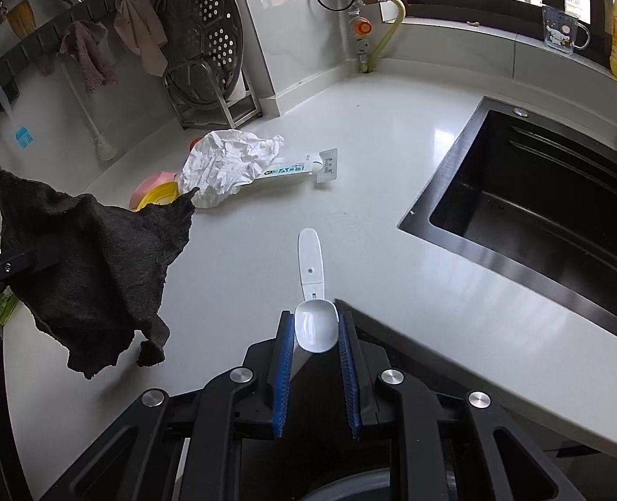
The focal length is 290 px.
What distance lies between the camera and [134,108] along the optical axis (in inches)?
19.73

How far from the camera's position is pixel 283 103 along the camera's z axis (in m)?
0.505

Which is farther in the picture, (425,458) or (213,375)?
(213,375)

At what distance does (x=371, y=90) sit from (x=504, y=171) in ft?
1.076

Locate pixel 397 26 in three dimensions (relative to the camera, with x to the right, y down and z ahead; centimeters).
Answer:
(19.1, -49.7, 46.1)

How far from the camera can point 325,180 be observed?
32.9cm

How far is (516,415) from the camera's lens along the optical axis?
0.526 ft

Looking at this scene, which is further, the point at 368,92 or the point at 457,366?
the point at 368,92

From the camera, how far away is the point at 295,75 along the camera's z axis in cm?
50.7

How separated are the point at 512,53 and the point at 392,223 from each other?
0.519 m

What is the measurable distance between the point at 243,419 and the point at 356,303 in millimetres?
174

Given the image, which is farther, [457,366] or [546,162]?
[546,162]

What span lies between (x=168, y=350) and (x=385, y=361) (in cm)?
22.2

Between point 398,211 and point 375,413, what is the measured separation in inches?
9.66

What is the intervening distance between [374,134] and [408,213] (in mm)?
182

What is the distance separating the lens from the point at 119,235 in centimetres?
12.7

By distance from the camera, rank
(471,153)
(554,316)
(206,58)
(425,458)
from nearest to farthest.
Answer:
1. (425,458)
2. (554,316)
3. (471,153)
4. (206,58)

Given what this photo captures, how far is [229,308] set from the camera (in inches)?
9.90

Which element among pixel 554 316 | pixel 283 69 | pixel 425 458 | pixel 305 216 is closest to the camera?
pixel 425 458

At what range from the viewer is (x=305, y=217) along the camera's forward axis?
307 mm

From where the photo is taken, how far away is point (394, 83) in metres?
0.541

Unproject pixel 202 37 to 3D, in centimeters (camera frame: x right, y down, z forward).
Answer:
(-19.1, -38.1, 37.8)

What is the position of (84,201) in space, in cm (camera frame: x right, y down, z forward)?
(-13.1, -3.0, 12.7)
